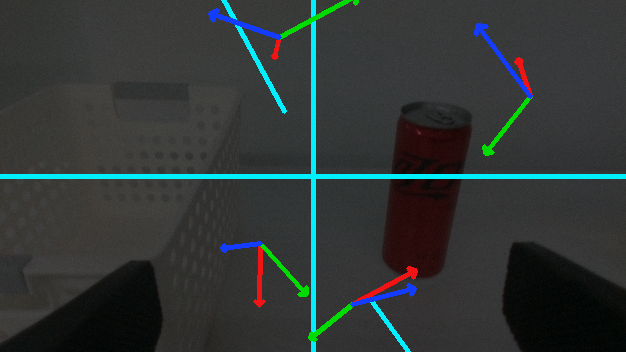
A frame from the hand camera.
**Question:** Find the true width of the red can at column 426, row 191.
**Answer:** around 0.053 metres

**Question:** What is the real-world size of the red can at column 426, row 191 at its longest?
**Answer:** around 0.149 metres

